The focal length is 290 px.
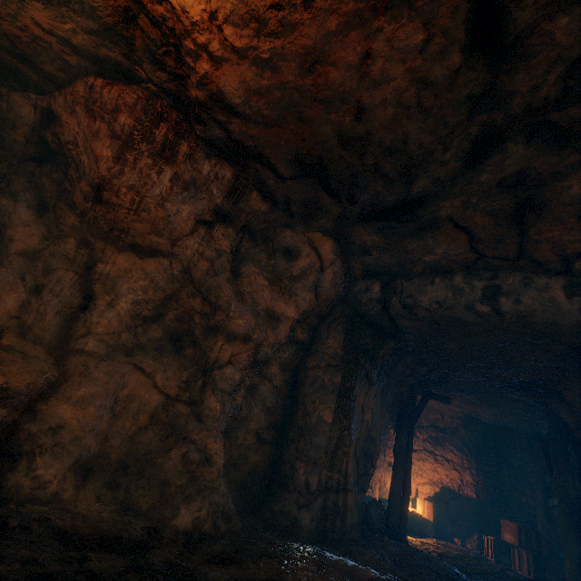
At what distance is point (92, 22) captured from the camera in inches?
131

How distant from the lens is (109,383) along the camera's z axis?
3.91m

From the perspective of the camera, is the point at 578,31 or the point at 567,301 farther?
the point at 567,301

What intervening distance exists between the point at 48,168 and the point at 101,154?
168 centimetres

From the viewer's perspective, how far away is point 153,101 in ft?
13.6

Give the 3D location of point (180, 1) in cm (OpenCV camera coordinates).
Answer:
(-108, -284, 286)

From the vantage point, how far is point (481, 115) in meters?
3.32

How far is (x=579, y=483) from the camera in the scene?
8406 mm

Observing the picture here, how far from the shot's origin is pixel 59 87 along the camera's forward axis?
13.6 feet

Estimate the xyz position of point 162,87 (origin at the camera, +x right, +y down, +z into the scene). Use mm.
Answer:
(-1746, -2758, 3949)

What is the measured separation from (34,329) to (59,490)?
7.20 ft

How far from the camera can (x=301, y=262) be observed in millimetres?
5785

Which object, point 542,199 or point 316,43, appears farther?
point 542,199

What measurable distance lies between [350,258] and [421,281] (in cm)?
161

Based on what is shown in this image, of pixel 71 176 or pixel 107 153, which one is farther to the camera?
pixel 71 176

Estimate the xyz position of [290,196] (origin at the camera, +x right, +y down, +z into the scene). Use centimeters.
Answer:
(1, -155, 480)

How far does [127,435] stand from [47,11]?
5.20 metres

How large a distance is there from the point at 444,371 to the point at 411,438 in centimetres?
244

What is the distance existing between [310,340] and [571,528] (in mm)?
8297

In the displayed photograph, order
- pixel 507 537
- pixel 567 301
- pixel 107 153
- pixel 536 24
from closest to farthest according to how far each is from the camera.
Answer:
pixel 536 24
pixel 107 153
pixel 567 301
pixel 507 537

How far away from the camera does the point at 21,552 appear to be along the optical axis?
2.02 m

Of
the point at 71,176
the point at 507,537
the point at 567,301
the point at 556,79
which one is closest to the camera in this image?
the point at 556,79

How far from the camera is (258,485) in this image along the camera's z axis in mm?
5562
